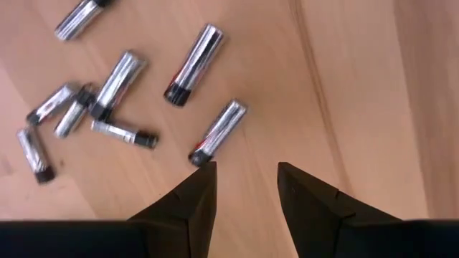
Counting sideways only, which of the silver Energizer battery at x=201, y=54 or the silvery battery at x=64, y=94 sits farther from the left side of the frame?
Answer: the silver Energizer battery
Does the silvery battery at x=64, y=94 come after or before the image centre in a left-to-right scan?
Answer: before
Picture a shutter sliding down over the image from the top. Which gets covered first: the silver Energizer battery at x=201, y=54 or the silvery battery at x=64, y=94?
Answer: the silver Energizer battery
With pixel rows counted downward from the top edge, which has the smaller row number, the silvery battery at x=64, y=94 or the silver Energizer battery at x=201, y=54?
Answer: the silver Energizer battery
